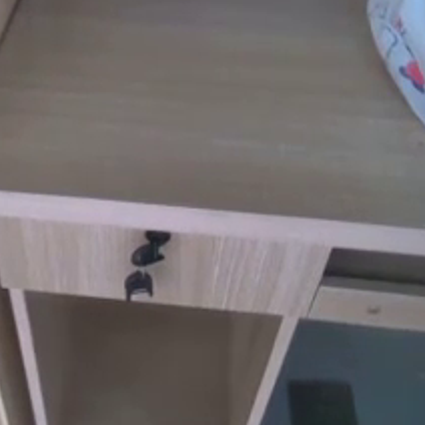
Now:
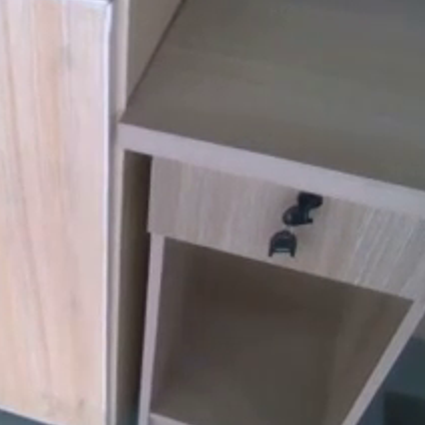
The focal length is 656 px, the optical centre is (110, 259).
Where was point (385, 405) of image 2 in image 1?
[289, 396]
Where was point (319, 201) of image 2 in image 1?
[167, 237]
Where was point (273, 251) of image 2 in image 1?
[130, 292]
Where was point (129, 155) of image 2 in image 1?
out of view
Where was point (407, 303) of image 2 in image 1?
[278, 318]
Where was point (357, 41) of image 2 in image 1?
[187, 56]
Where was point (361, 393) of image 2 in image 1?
[254, 406]
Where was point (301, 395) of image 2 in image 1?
[204, 406]
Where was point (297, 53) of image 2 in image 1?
[127, 78]
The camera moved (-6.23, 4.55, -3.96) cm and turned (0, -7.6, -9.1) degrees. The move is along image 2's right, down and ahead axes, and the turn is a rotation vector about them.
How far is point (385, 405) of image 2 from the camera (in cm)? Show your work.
In image 1: (289, 396)
Lens distortion: small
Corrected for the turn = (289, 396) rotated by (0, 7.6, 9.1) degrees = (361, 437)
Disparity in y = 437 - 405 = 32 px
Pixels from centre = 437 - 259 = 178 px
Depth = (focal length * move down - pixels from centre * move ahead) / disparity = (656 * 4.55 - 178 * (-3.96)) / 32 = (2984.8 - (-704.88)) / 32 = 3689.68 / 32 = 115.3 cm
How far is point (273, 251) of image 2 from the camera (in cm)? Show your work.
In image 1: (130, 292)
Lens distortion: small
Corrected for the turn = (130, 292) rotated by (0, 7.6, 9.1) degrees = (212, 302)
Disparity in x = 212 - 273 = -61 px
Pixels from centre = 212 - 110 = 102 px
Depth = (focal length * move right - pixels from centre * move ahead) / disparity = (656 * (-6.23) - 102 * (-3.96)) / (-61) = (-4086.88 - (-403.92)) / (-61) = -3682.96 / (-61) = 60.4 cm
